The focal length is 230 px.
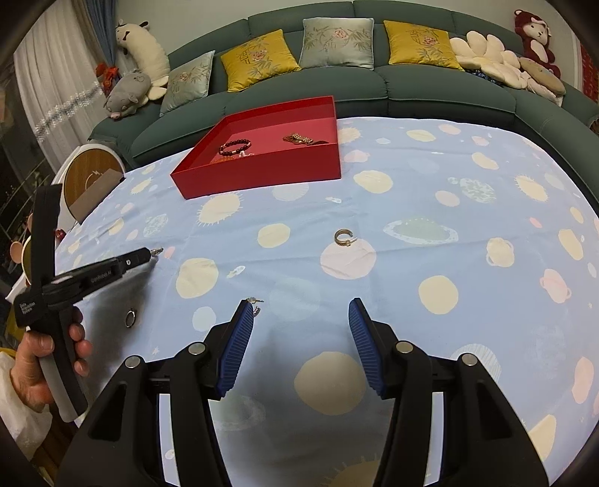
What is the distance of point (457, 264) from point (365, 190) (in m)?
0.13

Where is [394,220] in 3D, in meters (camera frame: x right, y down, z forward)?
(0.092, -0.022, 0.212)

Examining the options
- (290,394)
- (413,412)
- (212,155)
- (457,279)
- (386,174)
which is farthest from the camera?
(212,155)

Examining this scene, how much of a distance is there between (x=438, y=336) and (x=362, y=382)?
0.06 meters

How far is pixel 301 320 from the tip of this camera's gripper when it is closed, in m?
0.04

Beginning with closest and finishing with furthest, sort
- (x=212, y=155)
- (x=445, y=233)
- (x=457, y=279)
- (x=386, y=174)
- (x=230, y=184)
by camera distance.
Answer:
1. (x=457, y=279)
2. (x=445, y=233)
3. (x=386, y=174)
4. (x=230, y=184)
5. (x=212, y=155)

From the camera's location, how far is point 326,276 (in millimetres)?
188

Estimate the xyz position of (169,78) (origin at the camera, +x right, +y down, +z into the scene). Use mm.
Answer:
(-926, -1174, 1129)

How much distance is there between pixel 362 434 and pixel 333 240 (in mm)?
163

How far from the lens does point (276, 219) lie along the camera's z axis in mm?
247

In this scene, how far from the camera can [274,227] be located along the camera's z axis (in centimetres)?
23.9

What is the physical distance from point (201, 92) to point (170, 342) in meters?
1.43

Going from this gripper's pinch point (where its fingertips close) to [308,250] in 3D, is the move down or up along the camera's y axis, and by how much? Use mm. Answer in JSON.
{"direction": "up", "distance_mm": 30}

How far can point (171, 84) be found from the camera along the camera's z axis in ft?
3.62

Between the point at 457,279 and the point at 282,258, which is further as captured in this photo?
the point at 282,258

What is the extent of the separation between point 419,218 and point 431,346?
12.6cm

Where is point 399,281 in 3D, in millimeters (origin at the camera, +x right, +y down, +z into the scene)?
(79, 31, 170)

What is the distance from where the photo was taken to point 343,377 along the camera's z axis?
13.2cm

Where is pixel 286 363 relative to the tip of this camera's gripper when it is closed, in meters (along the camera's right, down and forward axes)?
(-0.011, 0.048, 0.018)

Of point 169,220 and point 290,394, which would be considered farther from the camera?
point 169,220

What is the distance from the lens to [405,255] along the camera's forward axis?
0.18 meters

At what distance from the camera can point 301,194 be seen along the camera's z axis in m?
0.27

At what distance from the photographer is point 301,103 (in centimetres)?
40.5

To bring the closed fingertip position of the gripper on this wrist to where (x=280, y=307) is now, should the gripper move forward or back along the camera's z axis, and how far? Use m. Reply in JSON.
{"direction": "forward", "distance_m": 0.048}

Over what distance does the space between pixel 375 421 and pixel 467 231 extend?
7.31 inches

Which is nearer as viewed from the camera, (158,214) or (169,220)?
(169,220)

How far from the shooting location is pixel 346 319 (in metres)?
0.16
